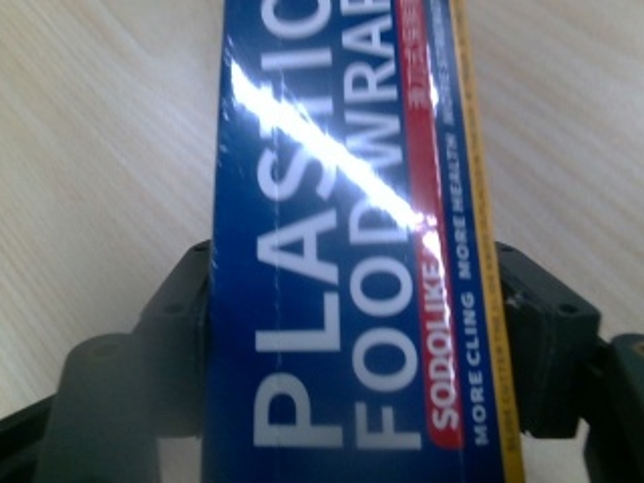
<question>What is the distance between the camera and the plastic wrap box @ (351, 250)? Reply in plain English.</question>
<answer>In camera coordinates, the plastic wrap box @ (351, 250) has a depth of 6 cm.</answer>
<question>What depth would a depth sensor at the camera report for point (302, 369)? Reply in plain English.</question>
<answer>The z-distance from the camera to point (302, 369) is 6 cm.</answer>
<question>what is distance of point (210, 367) to the camera
Reply in plain English.</question>
<answer>The camera sees point (210, 367) at a depth of 6 cm.</answer>
<question>How far does point (184, 455) lie from the point of view of this shot? Reply in plain English.</question>
<answer>The camera is separated from point (184, 455) by 10 cm.</answer>
<question>Estimate the camera's range to point (415, 252). Reply in plain English.</question>
<answer>The depth at point (415, 252) is 6 cm.</answer>
